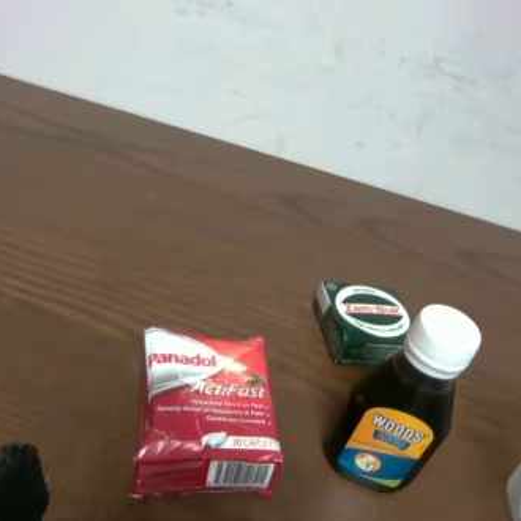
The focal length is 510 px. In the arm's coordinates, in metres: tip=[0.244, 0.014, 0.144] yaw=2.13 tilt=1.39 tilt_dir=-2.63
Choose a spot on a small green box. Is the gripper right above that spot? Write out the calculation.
Small green box: pixel (360, 313)
Going straight down, the gripper lands: below the image
Offset right in the image ≈ 0.097 m
Offset up in the image ≈ 0.223 m
Image right, in the arm's axes = (cos(yaw), sin(yaw)) = (cos(2.13), sin(2.13)) = (-0.531, 0.848)
Image up, in the arm's axes = (-sin(yaw), cos(yaw)) = (-0.848, -0.531)
Move = offset right × image right + offset up × image up = 0.097 × (-0.531, 0.848) + 0.223 × (-0.848, -0.531) = (-0.241, -0.036) m
New position = tip + move = (0.244, 0.014) + (-0.241, -0.036) = (0.003, -0.022) m
Distance to move = √((-0.241)² + (-0.036)²) = 0.244 m
Lined up (within 0.02 m)? 0.244 ≥ 0.02, so no
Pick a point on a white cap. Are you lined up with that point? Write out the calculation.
White cap: pixel (446, 337)
Going straight down, the gripper lands: below the image
Offset right in the image ≈ 0.090 m
Offset up in the image ≈ 0.110 m
Image right, in the arm's axes = (cos(yaw), sin(yaw)) = (cos(2.13), sin(2.13)) = (-0.531, 0.848)
Image up, in the arm's axes = (-sin(yaw), cos(yaw)) = (-0.848, -0.531)
Move = offset right × image right + offset up × image up = 0.090 × (-0.531, 0.848) + 0.110 × (-0.848, -0.531) = (-0.141, 0.018) m
New position = tip + move = (0.244, 0.014) + (-0.141, 0.018) = (0.103, 0.032) m
Distance to move = √((-0.141)² + 0.018²) = 0.142 m
Lined up (within 0.02 m)? 0.142 ≥ 0.02, so no
